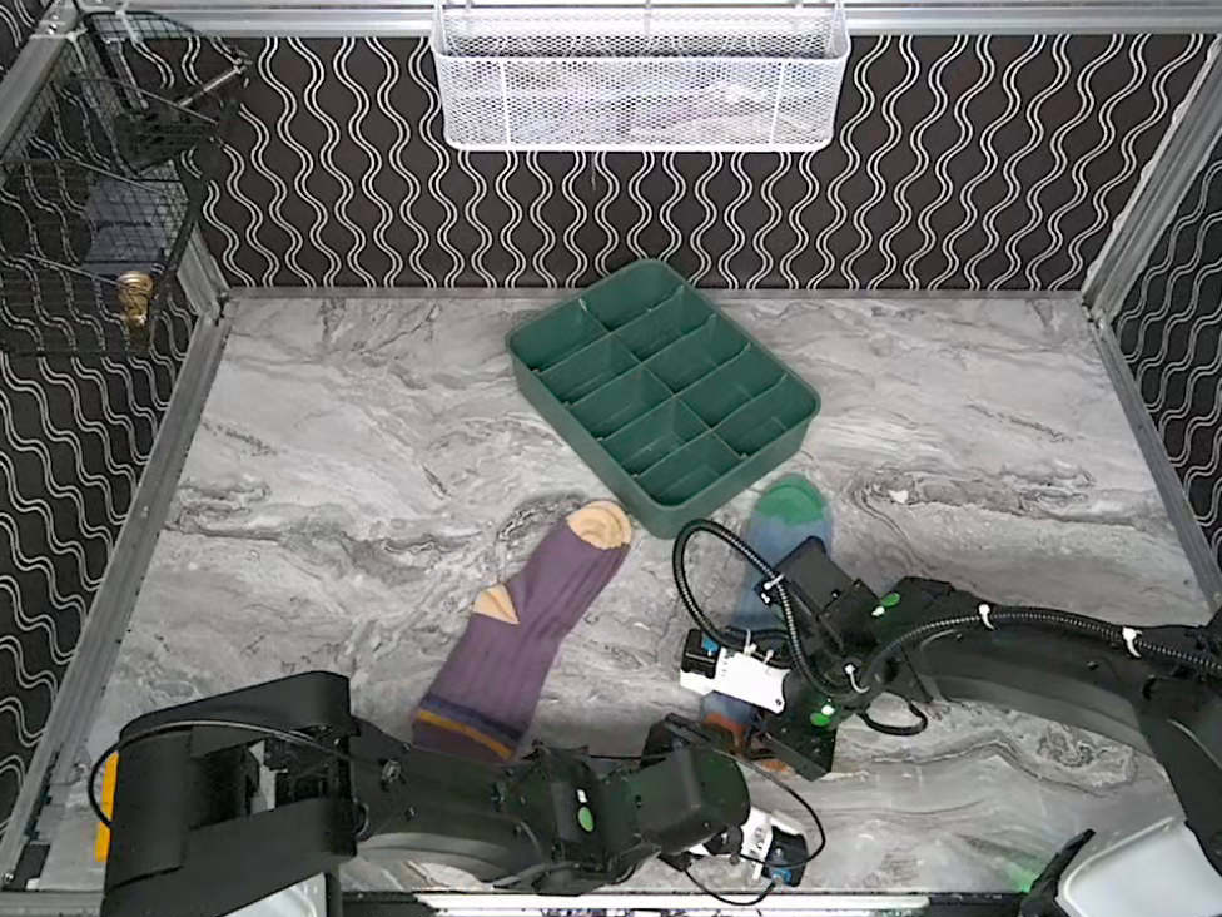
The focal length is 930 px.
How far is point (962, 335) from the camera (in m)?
1.193
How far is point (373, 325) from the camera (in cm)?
120.3
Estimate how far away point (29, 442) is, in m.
0.888
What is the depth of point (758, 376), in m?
1.064
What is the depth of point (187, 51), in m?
1.005
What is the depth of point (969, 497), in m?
1.040
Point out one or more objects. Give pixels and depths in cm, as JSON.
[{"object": "brass padlock", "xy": [135, 288], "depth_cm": 83.2}, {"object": "white wire basket", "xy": [768, 78], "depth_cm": 87.4}, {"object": "green compartment tray", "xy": [654, 383], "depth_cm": 105.4}, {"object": "black wire basket", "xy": [71, 212], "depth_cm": 95.7}]
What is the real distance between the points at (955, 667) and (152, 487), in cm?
91.0
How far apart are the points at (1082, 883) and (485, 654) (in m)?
0.529
